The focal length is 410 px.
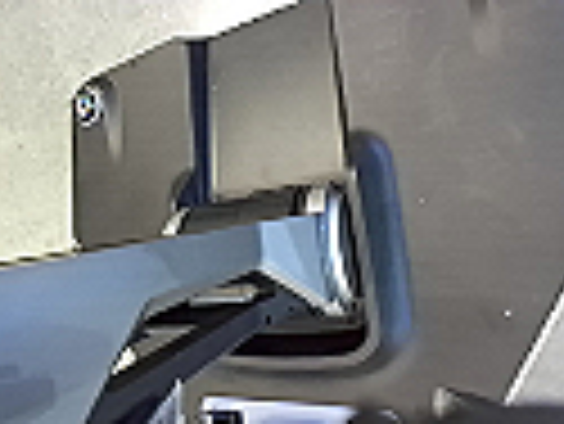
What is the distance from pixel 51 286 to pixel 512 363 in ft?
1.159

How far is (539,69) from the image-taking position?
366 mm

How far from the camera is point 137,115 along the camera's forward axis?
551mm

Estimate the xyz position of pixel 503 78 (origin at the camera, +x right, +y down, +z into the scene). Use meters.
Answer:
(0.195, -0.118, 0.376)

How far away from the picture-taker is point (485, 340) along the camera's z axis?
0.354 meters

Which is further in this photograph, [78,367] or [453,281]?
[453,281]

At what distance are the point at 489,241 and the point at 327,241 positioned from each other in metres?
0.143

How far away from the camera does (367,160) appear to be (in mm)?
394

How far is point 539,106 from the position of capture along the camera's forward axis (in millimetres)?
363

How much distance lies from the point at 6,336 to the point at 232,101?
0.460 meters

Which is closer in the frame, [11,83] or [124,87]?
[124,87]

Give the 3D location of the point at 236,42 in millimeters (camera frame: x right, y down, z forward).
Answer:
(-62, -231, 551)

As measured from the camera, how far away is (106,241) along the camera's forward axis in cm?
56.5

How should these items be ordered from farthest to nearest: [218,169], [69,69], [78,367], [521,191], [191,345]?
1. [69,69]
2. [218,169]
3. [521,191]
4. [191,345]
5. [78,367]

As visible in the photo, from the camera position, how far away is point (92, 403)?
141 millimetres

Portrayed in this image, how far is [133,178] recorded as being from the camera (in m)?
0.547

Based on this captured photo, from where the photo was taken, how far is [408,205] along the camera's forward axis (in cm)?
38.7

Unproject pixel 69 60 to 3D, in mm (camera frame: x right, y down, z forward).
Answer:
(-514, -368, 952)

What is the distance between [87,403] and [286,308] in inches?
6.88

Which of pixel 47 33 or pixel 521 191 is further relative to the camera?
pixel 47 33

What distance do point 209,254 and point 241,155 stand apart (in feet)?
1.045

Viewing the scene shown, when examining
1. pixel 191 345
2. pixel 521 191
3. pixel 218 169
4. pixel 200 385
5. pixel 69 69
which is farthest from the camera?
pixel 69 69

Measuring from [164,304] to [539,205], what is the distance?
1.044 feet
